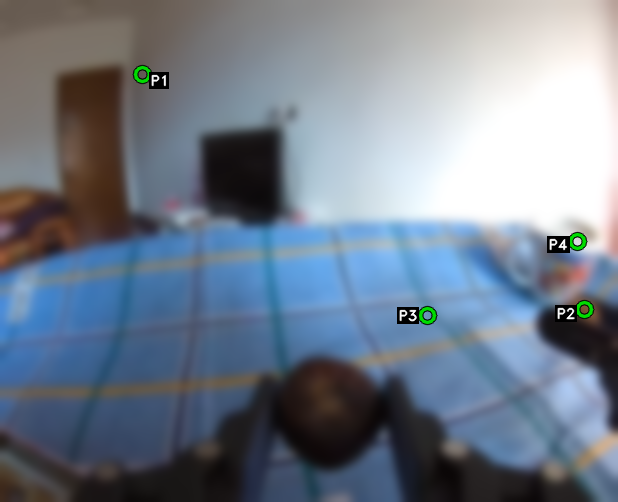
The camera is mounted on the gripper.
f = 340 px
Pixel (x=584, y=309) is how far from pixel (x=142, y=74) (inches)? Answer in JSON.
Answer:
{"value_in": 165.9}
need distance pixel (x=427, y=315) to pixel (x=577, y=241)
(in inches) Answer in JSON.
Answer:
{"value_in": 8.0}
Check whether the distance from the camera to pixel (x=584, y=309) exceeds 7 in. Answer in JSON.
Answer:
{"value": false}
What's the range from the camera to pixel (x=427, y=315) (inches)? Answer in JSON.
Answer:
{"value_in": 12.7}
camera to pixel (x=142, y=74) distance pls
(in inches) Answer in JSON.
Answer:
{"value_in": 124.4}
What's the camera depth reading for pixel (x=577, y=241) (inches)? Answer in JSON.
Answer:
{"value_in": 11.7}
